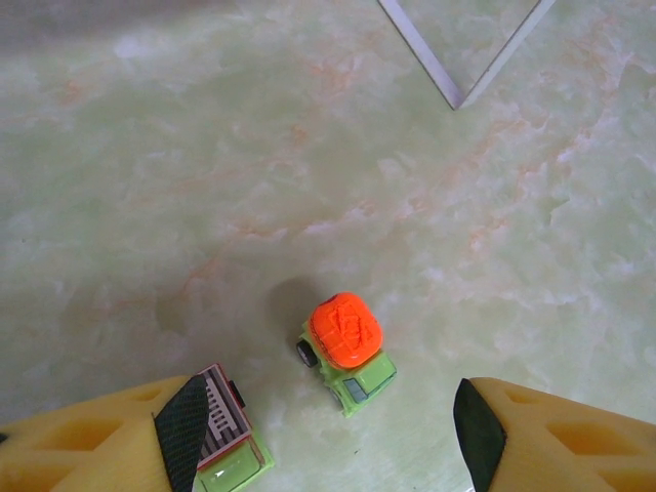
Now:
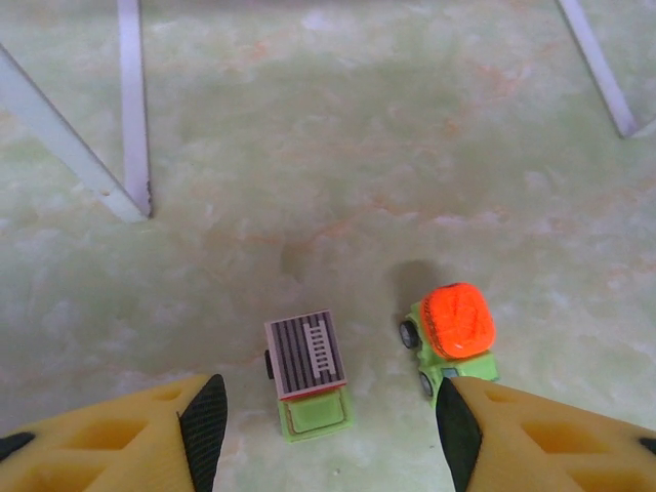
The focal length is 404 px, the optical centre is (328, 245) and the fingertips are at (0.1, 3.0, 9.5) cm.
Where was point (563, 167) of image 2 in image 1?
[410, 149]
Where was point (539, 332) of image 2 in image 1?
[424, 310]
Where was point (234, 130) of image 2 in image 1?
[65, 190]
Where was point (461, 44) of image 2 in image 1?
[290, 46]
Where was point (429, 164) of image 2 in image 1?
[287, 176]
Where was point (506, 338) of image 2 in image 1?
[398, 326]
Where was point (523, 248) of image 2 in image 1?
[393, 235]
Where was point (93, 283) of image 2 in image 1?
out of view
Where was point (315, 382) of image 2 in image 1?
[218, 445]
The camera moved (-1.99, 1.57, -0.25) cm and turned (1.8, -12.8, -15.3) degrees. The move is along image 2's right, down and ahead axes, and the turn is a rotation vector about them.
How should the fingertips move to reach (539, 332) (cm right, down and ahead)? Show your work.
Same point in image 1: (424, 310)
Lens distortion: small
Corrected for the turn = (424, 310) rotated by (-1.8, 12.8, 15.3) degrees = (501, 366)
Shift in x = 501 - 539 = -38 px
Pixels from centre = 501 - 328 = 173 px
Depth = (focal length · move right - pixels from centre · move ahead) / shift = (404 · (-1.99) - 173 · (-0.25)) / (-38) = (-803.96 - (-43.25)) / (-38) = -760.71 / (-38) = 20.0 cm
Right of the camera ≈ 10.6 cm
Down from the camera ≈ 4.3 cm
From the fingertips = (right, down, depth) - fingertips = (10.6, 4.3, 20.0) - (0.1, 3.0, 9.5) = (10.5, 1.3, 10.5) cm
Between the fingers? no
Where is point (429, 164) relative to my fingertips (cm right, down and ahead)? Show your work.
Same point in image 1: (287, 176)
Lens distortion: small
Corrected for the turn = (287, 176) rotated by (-1.8, 12.8, 15.3) degrees = (395, 192)
Shift in x = 395 - 429 = -34 px
Pixels from centre = 395 - 328 = 67 px
Depth = (focal length · move right - pixels from centre · move ahead) / shift = (404 · (-1.99) - 67 · (-0.25)) / (-34) = (-803.96 - (-16.75)) / (-34) = -787.21 / (-34) = 23.2 cm
Right of the camera = (x - centre x) · depth / focal length = (429 - 328) · 23.2 / 404 = 5.8 cm
Down from the camera = (y - centre y) · depth / focal length = (164 - 245) · 23.2 / 404 = -4.7 cm
From the fingertips = (right, down, depth) - fingertips = (5.8, -4.7, 23.2) - (0.1, 3.0, 9.5) = (5.7, -7.7, 13.7) cm
Between the fingers? no
